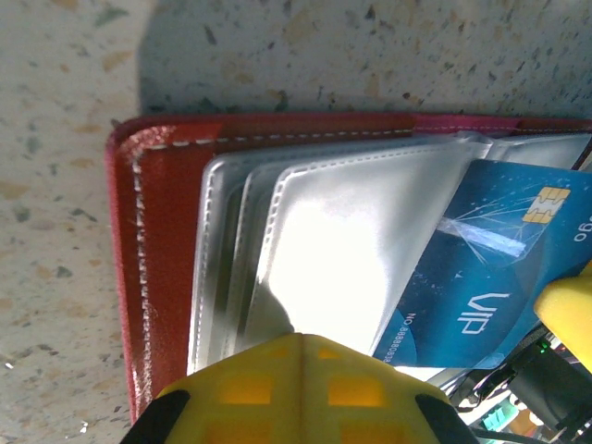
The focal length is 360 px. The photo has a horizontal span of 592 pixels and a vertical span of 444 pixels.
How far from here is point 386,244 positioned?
0.288ft

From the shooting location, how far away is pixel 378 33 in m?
0.061

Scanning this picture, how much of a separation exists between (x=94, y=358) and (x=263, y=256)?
0.132 feet

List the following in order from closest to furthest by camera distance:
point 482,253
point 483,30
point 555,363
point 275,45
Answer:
point 275,45, point 483,30, point 482,253, point 555,363

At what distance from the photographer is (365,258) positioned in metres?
0.087

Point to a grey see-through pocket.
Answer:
[333,250]

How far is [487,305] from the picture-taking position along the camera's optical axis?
0.374ft

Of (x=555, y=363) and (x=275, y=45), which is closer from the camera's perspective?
(x=275, y=45)

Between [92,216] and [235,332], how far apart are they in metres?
0.039

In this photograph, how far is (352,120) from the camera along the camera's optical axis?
0.066 metres

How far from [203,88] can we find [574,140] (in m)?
0.122

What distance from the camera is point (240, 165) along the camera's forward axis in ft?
0.182

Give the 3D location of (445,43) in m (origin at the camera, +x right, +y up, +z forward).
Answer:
(0.030, 0.035, 0.071)

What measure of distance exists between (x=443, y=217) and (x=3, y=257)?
3.63 inches

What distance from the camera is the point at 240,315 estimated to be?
0.076m

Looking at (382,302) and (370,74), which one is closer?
(370,74)

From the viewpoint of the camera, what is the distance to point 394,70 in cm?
6.8

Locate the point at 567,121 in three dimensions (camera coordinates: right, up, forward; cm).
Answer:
(8.5, 3.1, 11.1)
